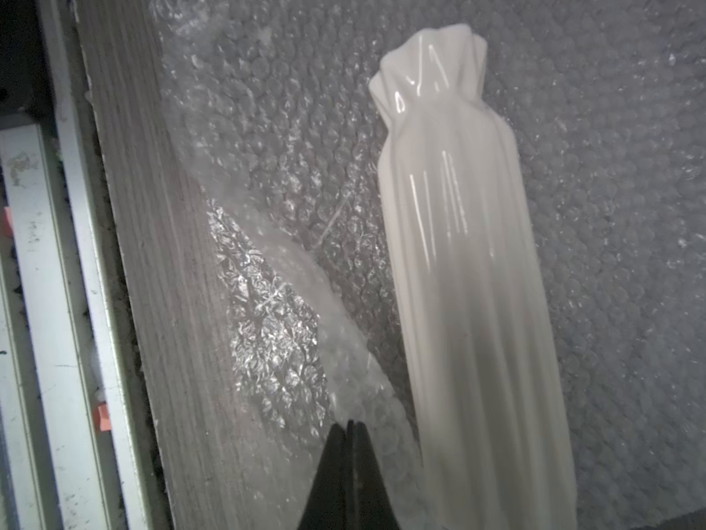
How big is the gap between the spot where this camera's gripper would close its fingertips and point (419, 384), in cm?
3.8

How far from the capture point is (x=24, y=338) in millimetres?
151

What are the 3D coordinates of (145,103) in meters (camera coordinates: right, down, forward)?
(-0.114, -0.083, 0.163)

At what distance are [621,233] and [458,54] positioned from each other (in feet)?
0.442

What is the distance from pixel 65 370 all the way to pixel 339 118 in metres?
0.187

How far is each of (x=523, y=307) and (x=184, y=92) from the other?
196 mm

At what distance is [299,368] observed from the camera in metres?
0.156

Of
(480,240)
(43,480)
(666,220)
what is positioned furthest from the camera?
(666,220)

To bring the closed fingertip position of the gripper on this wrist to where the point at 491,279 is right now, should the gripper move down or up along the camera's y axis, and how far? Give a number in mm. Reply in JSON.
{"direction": "up", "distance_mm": 46}

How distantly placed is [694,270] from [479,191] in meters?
0.156

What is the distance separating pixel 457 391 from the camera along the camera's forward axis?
11.2 centimetres

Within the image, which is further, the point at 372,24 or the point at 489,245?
the point at 372,24

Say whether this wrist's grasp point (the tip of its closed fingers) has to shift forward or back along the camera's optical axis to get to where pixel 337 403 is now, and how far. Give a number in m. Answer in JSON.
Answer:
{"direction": "forward", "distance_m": 0.059}

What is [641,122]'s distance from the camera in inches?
6.72

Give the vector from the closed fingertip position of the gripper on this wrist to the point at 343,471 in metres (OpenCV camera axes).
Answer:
(-0.003, -0.002, -0.018)

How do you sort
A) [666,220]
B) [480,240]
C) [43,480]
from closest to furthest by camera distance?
[480,240]
[43,480]
[666,220]

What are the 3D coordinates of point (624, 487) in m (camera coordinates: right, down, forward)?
(0.142, 0.108, 0.155)

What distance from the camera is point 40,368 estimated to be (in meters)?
0.148

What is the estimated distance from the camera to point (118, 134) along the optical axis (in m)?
0.161

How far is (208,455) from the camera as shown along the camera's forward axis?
15.2 cm

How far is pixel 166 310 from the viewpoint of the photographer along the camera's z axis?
0.511 ft

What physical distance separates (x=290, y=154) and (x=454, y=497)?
6.43 inches

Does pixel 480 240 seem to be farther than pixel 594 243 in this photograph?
No

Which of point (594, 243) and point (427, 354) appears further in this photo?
point (594, 243)

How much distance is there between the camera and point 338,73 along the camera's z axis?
166mm

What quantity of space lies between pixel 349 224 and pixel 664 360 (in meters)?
0.185

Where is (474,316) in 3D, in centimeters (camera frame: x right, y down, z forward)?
(4.5, 1.8, 11.1)
